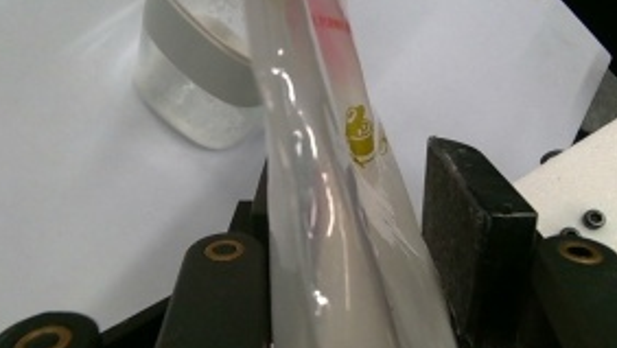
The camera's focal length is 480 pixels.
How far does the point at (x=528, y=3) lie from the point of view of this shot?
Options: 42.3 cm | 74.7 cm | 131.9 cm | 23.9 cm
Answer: 42.3 cm
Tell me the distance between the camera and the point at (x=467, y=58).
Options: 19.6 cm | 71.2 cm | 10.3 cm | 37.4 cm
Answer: 37.4 cm
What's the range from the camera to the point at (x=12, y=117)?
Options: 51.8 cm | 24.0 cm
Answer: 24.0 cm
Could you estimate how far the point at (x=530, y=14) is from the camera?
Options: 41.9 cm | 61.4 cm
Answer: 41.9 cm
